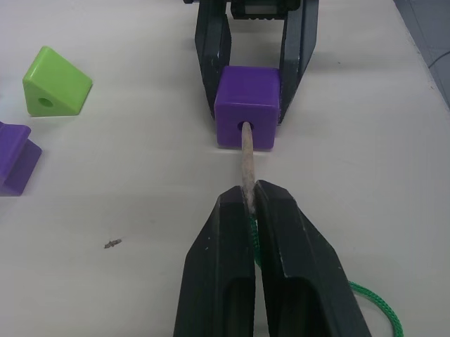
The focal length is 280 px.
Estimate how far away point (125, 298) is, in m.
0.10
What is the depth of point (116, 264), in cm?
11.0
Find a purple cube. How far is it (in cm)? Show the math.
Position in the image: (246, 105)
Edges: (214, 106), (279, 109)
Span in the image = √((279 − 214)² + (109 − 106)²) = 65 px
Physical span ≈ 2.8 cm
Depth = focal length × physical span ÷ span in the image = 280 × 2.8 ÷ 65 = 12.1 cm
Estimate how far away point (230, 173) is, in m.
0.13
